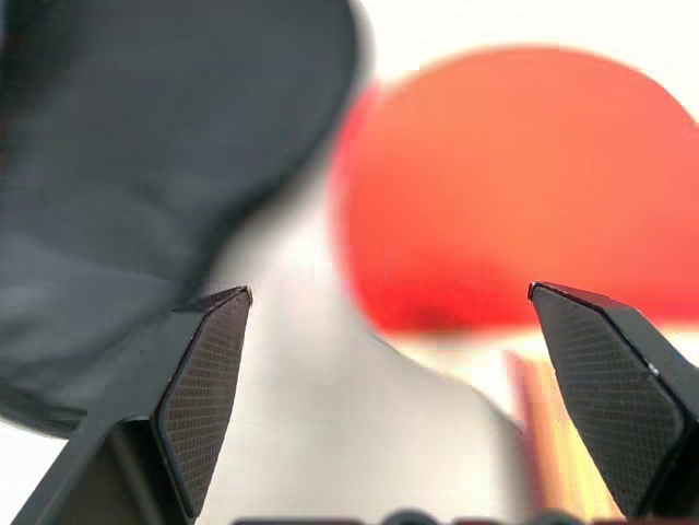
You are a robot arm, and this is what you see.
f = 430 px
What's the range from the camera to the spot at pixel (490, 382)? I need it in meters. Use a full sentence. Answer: The range from the camera to the spot at pixel (490, 382) is 0.159 m.
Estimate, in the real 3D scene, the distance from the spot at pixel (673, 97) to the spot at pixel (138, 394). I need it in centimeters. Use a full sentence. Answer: The estimated distance from the spot at pixel (138, 394) to the spot at pixel (673, 97) is 24.6 cm.
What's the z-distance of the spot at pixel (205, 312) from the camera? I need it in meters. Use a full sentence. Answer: The spot at pixel (205, 312) has a depth from the camera of 0.079 m.
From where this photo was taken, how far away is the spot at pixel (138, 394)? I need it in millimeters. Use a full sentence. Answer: In this image, the depth of the spot at pixel (138, 394) is roughly 61 mm.
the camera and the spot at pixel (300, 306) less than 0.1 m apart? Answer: no
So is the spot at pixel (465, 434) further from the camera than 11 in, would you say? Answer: no
